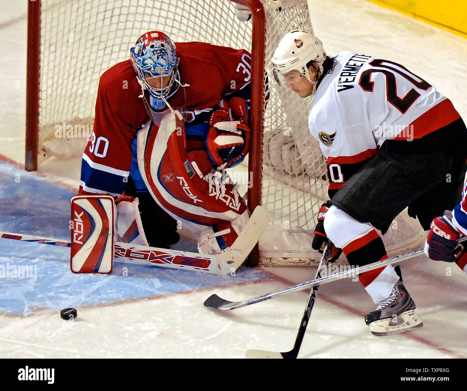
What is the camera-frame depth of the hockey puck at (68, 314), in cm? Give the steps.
Edge pixels: (60, 314), (77, 314)
Actual span across the line of sight: about 6.1 cm
Span in the image = 77 - 60 = 17 px
Focal length: about 1220 px
Distance from the camera = focal length * actual span / span in the image = 1220 * 6.1 / 17 = 437.8 cm
